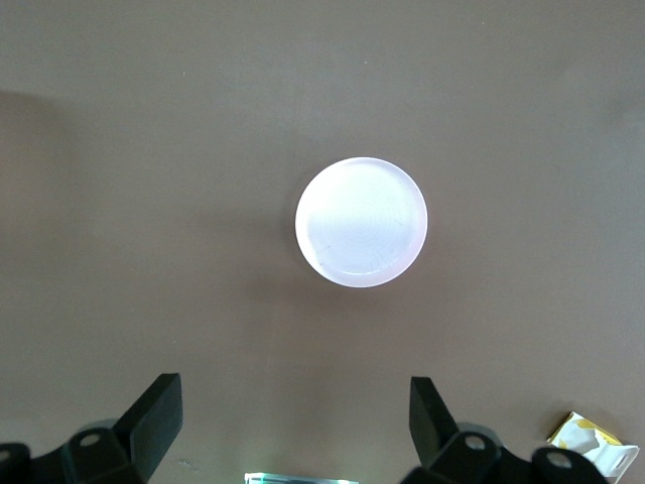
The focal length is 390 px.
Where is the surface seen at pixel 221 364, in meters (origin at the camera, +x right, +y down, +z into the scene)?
(-0.163, 0.190, 0.610)

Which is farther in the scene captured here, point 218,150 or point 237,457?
point 237,457

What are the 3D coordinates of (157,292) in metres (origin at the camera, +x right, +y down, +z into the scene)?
(-0.250, 0.074, 0.580)

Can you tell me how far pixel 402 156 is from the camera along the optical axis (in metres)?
0.541

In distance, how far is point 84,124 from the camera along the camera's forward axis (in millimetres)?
523

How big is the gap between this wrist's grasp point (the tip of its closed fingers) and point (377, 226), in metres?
0.413

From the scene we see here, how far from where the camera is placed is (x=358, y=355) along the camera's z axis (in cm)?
61.1

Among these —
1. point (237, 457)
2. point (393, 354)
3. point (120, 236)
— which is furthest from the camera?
point (237, 457)

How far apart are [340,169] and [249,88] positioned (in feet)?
0.531

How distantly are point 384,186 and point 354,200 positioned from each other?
46mm

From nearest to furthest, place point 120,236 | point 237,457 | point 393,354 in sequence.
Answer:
point 120,236, point 393,354, point 237,457

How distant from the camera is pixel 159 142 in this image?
0.530 m

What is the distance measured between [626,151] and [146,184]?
0.676 m

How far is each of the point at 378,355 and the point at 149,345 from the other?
35.6cm

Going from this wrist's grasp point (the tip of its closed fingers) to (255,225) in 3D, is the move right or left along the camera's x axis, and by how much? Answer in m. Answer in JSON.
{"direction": "left", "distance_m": 0.089}

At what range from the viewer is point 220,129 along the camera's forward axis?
0.528m

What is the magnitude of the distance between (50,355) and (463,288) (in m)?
0.644

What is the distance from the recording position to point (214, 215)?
55.5 centimetres

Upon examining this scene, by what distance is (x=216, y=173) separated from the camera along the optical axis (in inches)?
21.32

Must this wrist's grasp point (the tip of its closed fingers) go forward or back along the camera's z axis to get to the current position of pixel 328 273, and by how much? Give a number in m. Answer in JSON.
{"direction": "forward", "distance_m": 0.400}

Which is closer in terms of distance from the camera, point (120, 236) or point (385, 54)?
point (385, 54)

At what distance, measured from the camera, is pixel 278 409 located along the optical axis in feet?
2.072

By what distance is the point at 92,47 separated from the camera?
0.501 metres

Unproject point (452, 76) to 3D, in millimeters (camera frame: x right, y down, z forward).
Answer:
(169, -224, 518)

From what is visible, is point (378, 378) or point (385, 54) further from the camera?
point (378, 378)

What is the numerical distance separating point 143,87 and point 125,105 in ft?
0.115

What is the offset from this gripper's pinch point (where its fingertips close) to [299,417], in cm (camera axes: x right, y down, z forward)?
(-3.1, 22.5, 47.2)
